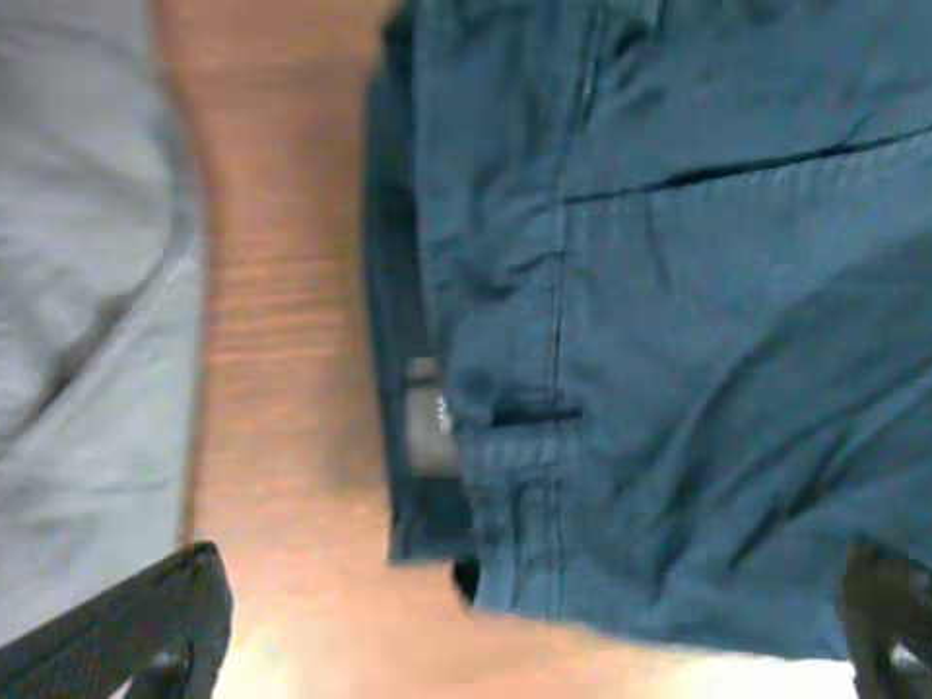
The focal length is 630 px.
how far is the grey garment at <32, 255> off the gripper centerline, left or right in meters?
=> Left 0.16 m.
With 0.075 m more along my pointing direction, would I still be short of the grey garment at <32, 255>? Yes or no?
=> Yes.
Sideways move to line up with the shorts at <789, 292>, please. Give it in meters.
=> Right 0.10 m.
In gripper-forward terms, how far away is the shorts at <789, 292> from the tips in meters?
=> 0.16 m.
